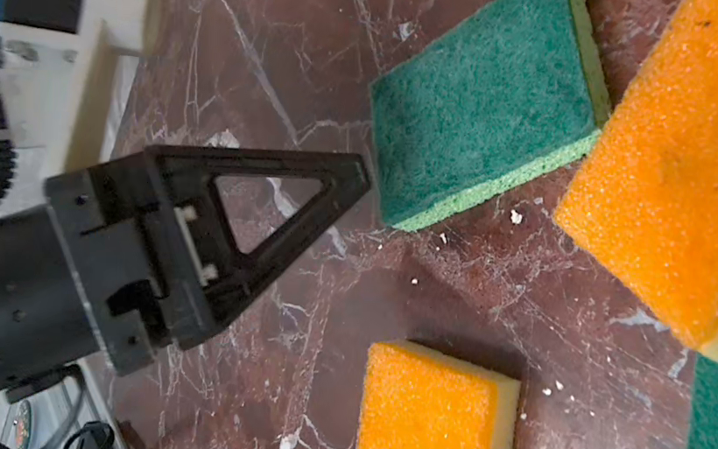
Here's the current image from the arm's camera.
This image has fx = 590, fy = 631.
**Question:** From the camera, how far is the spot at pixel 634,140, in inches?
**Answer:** 6.9 in

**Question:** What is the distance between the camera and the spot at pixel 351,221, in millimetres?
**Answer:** 331 mm

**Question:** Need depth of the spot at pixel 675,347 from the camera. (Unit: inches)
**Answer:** 7.3 in

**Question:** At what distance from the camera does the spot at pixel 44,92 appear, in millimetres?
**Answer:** 239 mm

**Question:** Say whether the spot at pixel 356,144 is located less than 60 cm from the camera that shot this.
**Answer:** yes

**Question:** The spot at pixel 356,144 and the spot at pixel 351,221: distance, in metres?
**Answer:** 0.040 m

